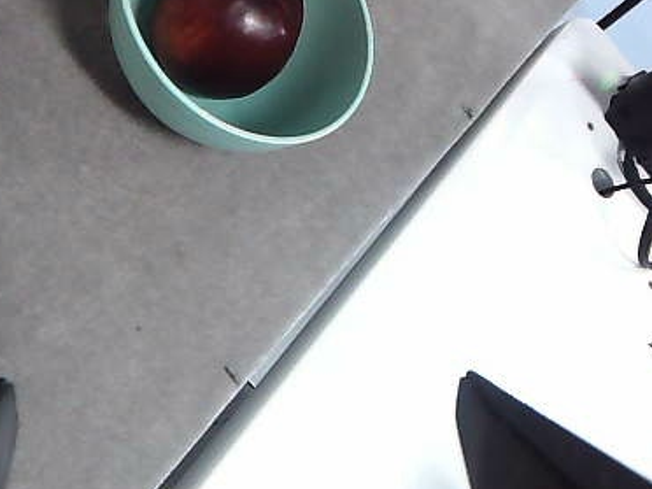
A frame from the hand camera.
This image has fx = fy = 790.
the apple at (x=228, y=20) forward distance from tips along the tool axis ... 8.6 in
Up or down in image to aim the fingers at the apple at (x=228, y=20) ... Up
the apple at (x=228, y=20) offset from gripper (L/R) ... Left by 0.2 in
